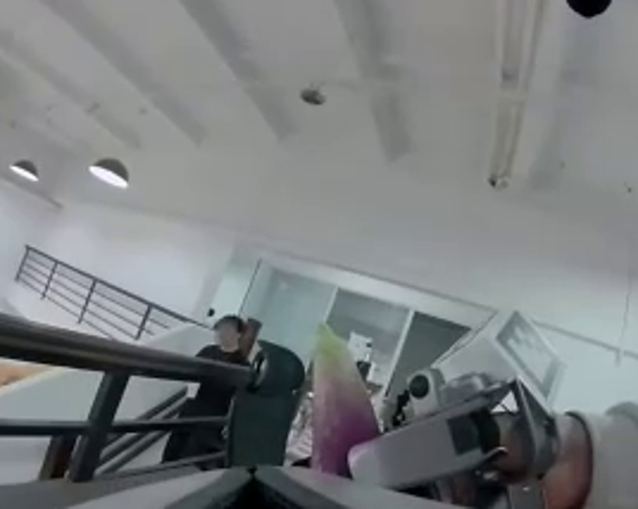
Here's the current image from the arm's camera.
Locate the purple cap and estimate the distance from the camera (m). No purple cap in view, so I can't say.
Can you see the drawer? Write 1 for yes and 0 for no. 0
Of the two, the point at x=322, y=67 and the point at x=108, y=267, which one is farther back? The point at x=108, y=267 lies farther out.
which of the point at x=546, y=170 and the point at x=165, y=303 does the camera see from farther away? I'd go with the point at x=165, y=303.
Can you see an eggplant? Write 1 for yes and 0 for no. 1
